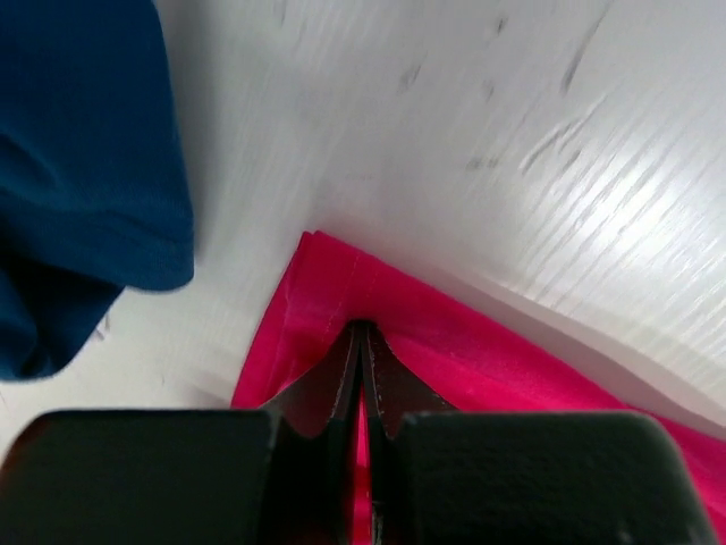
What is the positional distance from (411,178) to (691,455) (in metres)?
0.128

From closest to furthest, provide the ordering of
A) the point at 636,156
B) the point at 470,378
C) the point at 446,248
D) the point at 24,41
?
the point at 24,41 < the point at 636,156 < the point at 446,248 < the point at 470,378

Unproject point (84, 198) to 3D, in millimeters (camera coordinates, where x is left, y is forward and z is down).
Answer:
(63, 99, -18)

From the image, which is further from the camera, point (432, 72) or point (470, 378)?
point (470, 378)

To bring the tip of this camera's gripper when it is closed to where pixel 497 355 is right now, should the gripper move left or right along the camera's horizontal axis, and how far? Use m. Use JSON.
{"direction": "right", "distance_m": 0.045}

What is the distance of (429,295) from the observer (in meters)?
0.139

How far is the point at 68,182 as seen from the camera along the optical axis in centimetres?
9.4

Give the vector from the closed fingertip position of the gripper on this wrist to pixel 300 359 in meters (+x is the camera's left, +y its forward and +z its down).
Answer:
(0.023, 0.015, 0.012)

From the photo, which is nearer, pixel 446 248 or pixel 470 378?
pixel 446 248

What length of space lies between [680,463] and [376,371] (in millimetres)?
70

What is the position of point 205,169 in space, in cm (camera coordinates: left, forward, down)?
(4.9, 13.6, -3.4)

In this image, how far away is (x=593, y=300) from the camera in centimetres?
12.7

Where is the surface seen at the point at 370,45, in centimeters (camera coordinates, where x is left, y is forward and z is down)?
(-0.1, 10.8, -5.7)

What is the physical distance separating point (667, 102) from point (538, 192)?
3.3 centimetres

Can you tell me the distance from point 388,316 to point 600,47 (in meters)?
0.091

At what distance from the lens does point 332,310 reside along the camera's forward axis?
0.491 feet

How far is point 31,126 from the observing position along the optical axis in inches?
3.38

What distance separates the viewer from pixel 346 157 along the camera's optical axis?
123 mm

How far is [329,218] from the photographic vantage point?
0.440 ft

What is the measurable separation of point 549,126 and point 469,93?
21 millimetres

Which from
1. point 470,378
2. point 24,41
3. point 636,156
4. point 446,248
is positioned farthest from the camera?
point 470,378

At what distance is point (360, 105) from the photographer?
115 millimetres

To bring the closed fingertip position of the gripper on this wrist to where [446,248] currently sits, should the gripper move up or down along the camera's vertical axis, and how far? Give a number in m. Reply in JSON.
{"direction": "up", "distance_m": 0.026}

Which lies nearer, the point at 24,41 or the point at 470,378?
the point at 24,41

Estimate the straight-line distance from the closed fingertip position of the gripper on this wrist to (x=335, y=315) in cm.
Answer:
1.0

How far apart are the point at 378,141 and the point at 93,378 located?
6.93 inches

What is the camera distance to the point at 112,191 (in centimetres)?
10.2
